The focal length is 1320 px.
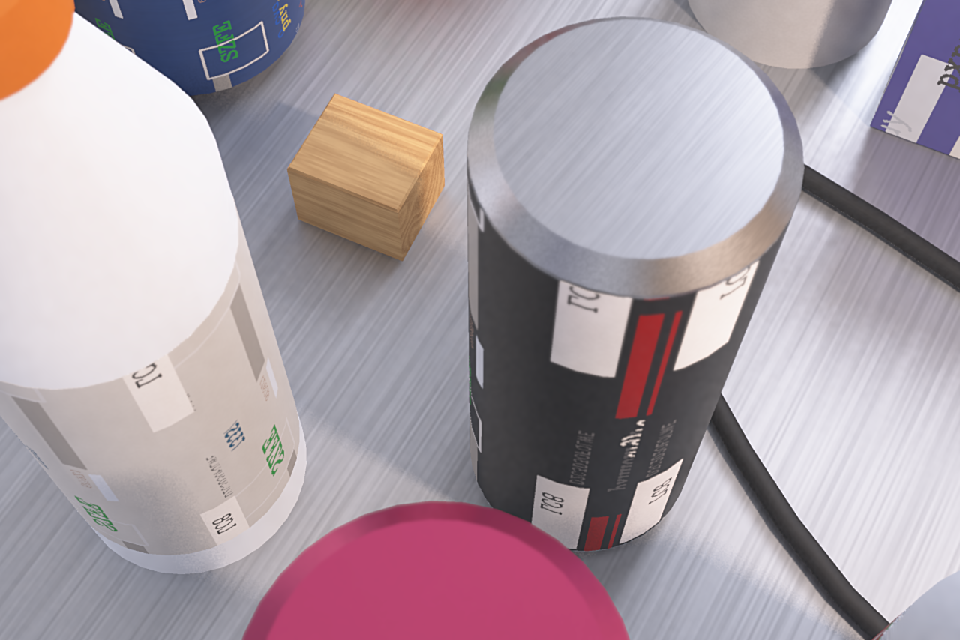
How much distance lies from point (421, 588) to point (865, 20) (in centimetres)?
25.5

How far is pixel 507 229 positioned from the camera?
20.1 centimetres

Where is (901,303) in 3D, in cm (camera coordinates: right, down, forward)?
(10.9, -0.4, 34.4)

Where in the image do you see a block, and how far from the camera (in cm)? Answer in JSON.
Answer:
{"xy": [367, 176], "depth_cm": 33.1}

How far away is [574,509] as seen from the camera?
28.2 cm

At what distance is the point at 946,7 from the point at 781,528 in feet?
0.434

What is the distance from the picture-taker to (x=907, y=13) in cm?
38.8

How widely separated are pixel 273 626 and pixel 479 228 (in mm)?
73

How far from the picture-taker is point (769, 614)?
1.004 feet

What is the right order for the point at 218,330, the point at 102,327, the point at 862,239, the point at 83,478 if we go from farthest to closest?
the point at 862,239
the point at 83,478
the point at 218,330
the point at 102,327

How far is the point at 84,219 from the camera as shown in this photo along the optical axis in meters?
0.191

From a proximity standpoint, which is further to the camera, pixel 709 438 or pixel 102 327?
pixel 709 438

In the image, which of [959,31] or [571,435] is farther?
[959,31]

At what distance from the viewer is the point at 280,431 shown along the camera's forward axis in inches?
11.24

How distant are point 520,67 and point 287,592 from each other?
3.57 inches

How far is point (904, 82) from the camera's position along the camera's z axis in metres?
0.348

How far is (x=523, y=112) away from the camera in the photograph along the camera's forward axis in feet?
0.679

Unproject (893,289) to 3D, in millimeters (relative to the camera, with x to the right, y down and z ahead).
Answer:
(108, -8, 345)
